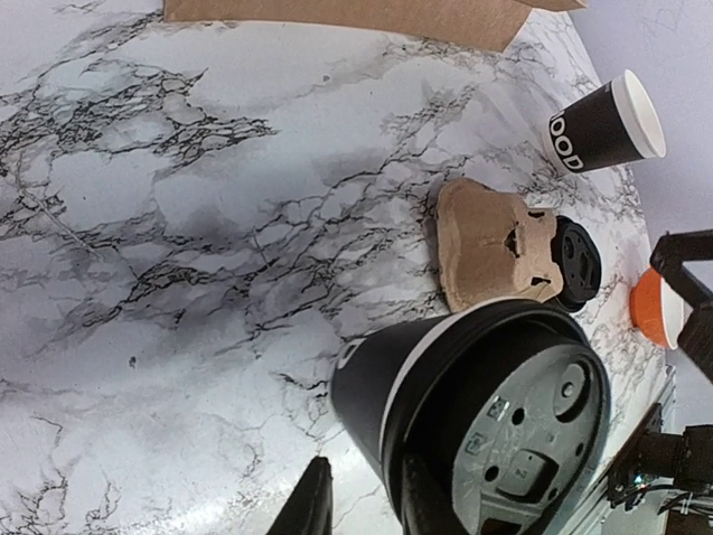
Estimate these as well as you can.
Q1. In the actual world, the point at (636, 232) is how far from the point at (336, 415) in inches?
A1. Best guess: 19.8 inches.

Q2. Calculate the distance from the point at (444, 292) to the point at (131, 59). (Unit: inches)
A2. About 9.5 inches.

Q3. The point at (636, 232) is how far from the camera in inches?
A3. The camera is 17.4 inches from the point at (636, 232).

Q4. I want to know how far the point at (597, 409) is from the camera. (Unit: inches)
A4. 4.0 inches.

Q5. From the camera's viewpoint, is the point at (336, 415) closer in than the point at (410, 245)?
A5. Yep

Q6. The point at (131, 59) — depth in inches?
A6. Maybe 6.5 inches.

